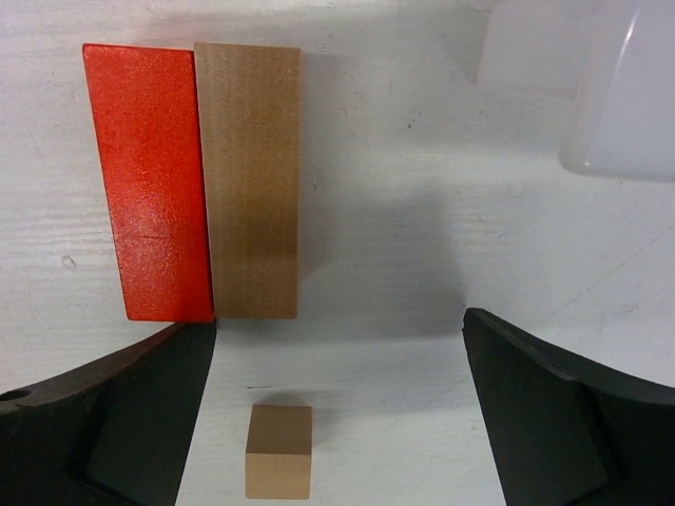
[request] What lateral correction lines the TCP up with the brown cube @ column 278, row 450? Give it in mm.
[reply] left: 23 mm
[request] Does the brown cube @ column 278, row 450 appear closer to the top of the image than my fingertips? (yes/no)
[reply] no
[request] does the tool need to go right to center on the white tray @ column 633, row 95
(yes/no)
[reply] yes
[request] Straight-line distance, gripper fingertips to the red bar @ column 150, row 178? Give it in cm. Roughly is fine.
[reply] 8 cm
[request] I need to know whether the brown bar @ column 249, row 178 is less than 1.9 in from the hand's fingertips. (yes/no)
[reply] no
